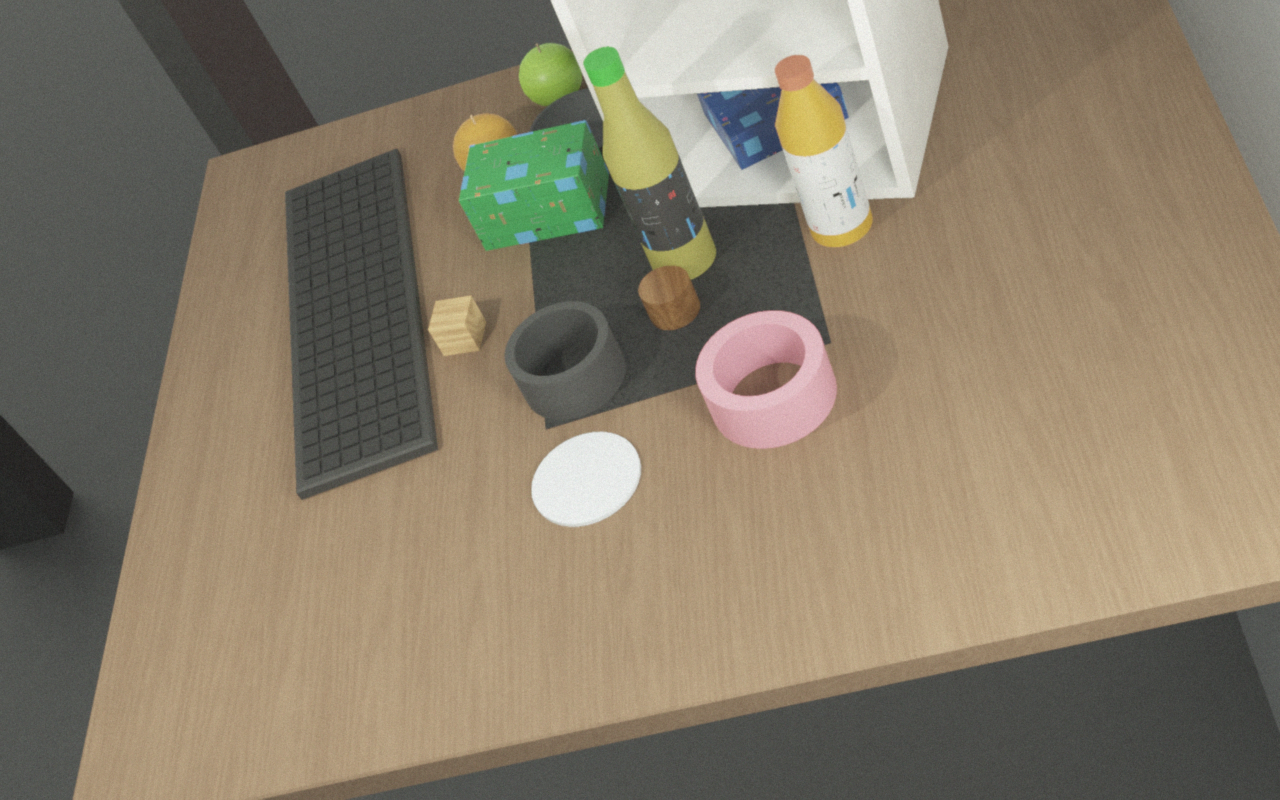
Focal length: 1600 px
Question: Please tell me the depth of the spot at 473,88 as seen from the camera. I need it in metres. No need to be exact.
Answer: About 1.7 meters.

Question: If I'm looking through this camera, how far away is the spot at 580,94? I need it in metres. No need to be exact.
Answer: About 1.6 meters.

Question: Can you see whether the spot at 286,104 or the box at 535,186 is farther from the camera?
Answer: The spot at 286,104.

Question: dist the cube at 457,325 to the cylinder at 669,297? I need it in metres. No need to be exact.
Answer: About 0.2 meters.

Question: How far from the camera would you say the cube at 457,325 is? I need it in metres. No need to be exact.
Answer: About 1.4 meters.

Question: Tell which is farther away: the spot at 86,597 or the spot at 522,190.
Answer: The spot at 86,597.

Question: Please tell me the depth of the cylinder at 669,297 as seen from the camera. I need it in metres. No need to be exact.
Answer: About 1.4 meters.

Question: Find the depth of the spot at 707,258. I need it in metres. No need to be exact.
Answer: About 1.4 meters.

